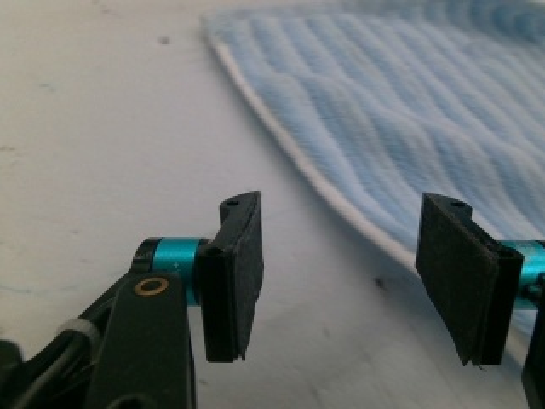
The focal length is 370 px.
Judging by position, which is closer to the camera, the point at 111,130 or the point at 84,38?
the point at 111,130

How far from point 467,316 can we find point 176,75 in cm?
15.8

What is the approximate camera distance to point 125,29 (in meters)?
0.19

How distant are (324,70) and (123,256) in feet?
0.45

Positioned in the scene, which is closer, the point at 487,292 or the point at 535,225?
the point at 487,292

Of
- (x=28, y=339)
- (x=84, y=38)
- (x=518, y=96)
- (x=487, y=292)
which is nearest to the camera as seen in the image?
(x=487, y=292)

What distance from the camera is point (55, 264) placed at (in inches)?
4.63

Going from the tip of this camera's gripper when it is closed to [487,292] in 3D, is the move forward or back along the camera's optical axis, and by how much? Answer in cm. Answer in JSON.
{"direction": "back", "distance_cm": 4.6}

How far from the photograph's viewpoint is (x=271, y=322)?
11.5 cm

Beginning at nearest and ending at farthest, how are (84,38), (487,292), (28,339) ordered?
(487,292) < (28,339) < (84,38)

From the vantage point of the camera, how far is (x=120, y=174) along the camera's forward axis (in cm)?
14.0

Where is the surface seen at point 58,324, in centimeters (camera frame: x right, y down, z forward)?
(-5.9, 3.3, 10.8)

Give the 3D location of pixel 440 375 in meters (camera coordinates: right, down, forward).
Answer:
(0.053, 0.054, 0.112)

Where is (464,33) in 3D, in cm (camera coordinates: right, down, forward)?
(13.5, -12.1, 24.8)

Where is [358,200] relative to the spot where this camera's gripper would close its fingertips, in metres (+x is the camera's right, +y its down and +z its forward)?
(0.015, -0.009, 0.035)

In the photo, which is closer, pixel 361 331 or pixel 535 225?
pixel 361 331

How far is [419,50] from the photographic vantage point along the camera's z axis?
22.6 centimetres

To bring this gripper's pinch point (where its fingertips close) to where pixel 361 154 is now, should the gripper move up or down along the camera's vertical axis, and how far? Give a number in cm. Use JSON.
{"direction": "up", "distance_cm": 3.0}

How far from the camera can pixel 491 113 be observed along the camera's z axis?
0.20 meters

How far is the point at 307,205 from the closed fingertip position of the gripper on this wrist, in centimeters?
3.3

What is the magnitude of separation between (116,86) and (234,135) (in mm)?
56

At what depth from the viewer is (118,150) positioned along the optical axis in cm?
14.6

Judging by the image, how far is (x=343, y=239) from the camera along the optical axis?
137mm

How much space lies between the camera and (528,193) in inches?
6.39

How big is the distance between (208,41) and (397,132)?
10.8 cm

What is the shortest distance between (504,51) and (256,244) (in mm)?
253

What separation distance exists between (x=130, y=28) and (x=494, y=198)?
19.7cm
